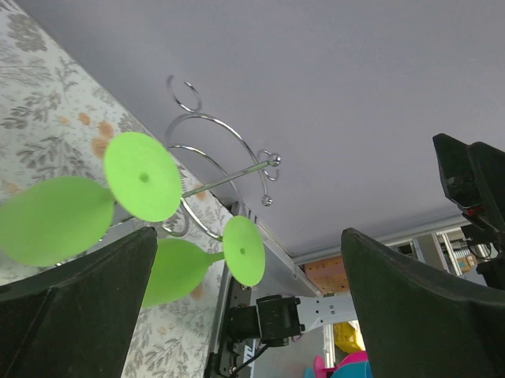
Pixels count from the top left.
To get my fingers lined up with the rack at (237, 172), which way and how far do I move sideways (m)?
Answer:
Left 0.014 metres
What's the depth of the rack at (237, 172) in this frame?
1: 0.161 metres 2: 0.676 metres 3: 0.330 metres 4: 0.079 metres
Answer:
3
